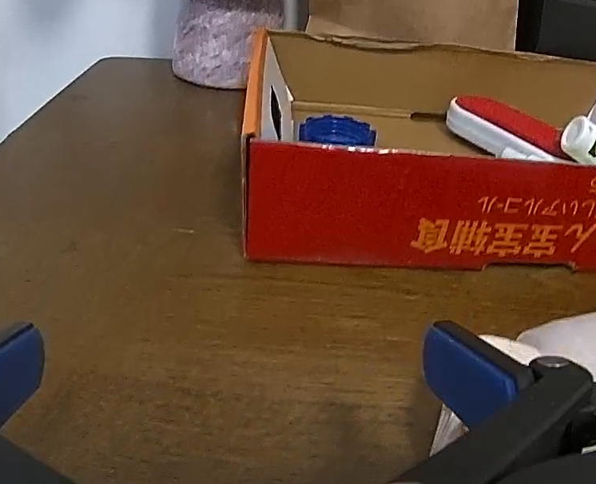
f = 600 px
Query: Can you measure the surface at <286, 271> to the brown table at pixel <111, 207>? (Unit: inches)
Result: 4.7
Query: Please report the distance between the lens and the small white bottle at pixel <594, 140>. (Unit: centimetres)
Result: 36.5
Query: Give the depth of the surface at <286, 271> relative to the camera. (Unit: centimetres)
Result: 30.9
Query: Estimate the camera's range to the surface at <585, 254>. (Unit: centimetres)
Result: 31.5
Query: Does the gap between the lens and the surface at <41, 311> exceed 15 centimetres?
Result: Yep.
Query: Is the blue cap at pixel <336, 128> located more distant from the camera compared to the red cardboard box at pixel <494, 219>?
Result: Yep.
